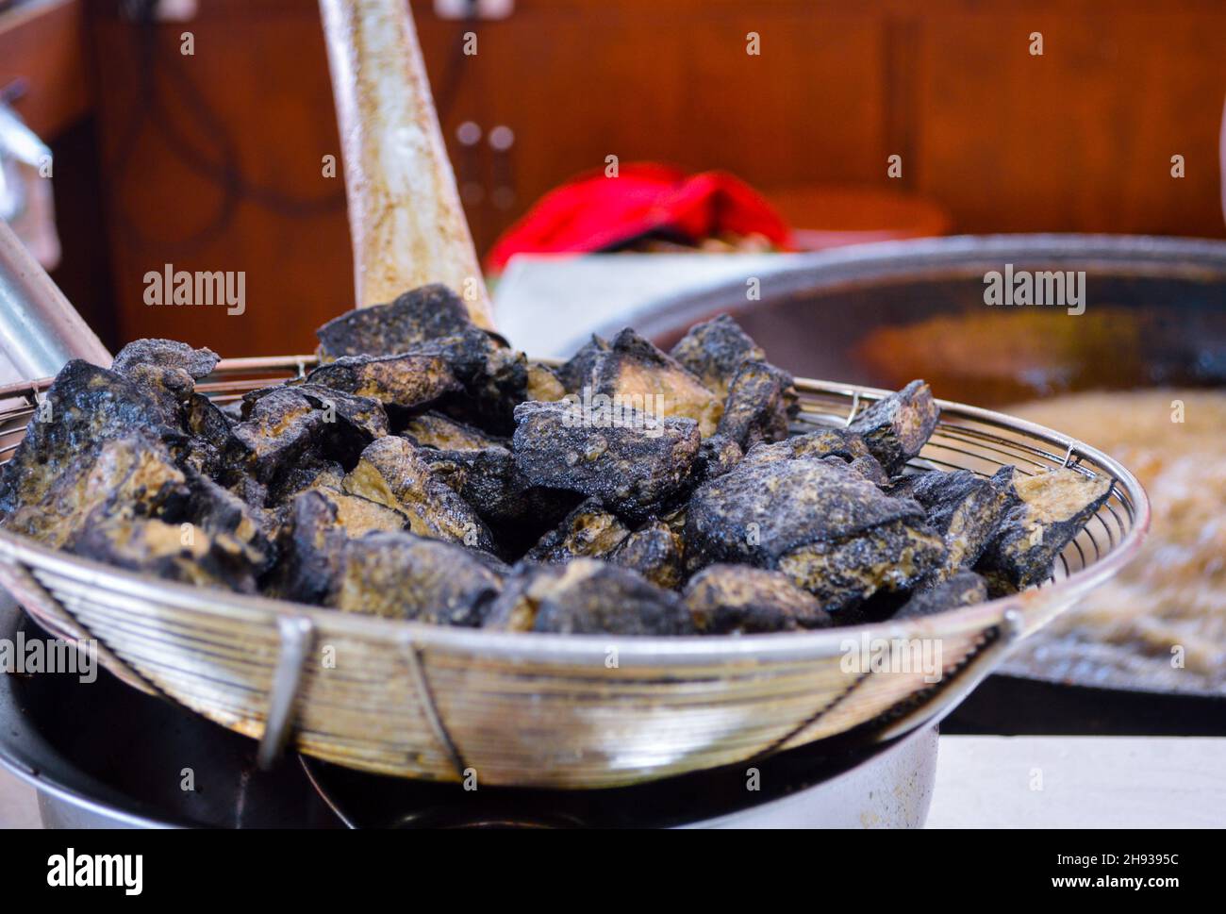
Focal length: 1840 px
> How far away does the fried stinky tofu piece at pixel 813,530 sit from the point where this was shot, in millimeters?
444mm.
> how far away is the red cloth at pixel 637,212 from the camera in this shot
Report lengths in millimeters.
1143mm.
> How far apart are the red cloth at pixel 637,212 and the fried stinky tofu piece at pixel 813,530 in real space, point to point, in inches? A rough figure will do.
28in.
